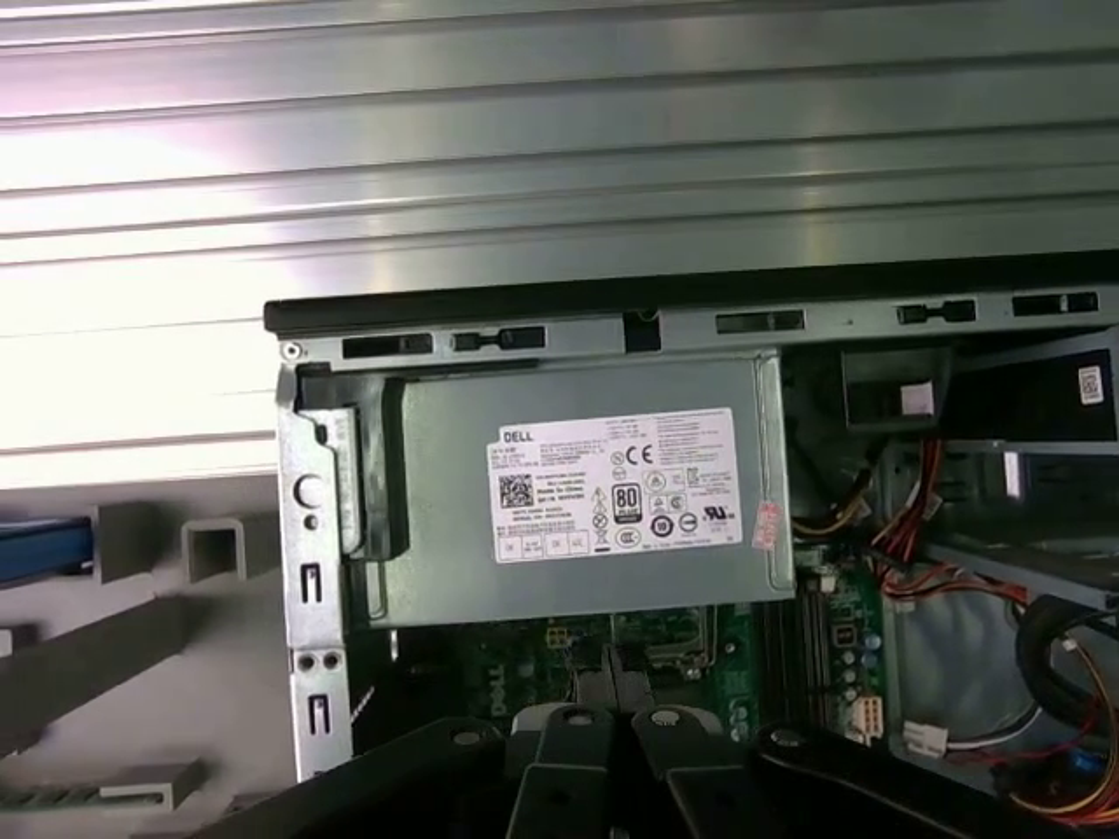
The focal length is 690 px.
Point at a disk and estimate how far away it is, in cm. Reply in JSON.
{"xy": [35, 546], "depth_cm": 29.4}
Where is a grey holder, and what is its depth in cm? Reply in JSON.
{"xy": [154, 785], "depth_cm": 33.6}
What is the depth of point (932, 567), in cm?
33.9
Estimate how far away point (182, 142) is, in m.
0.37
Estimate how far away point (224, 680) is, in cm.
36.2
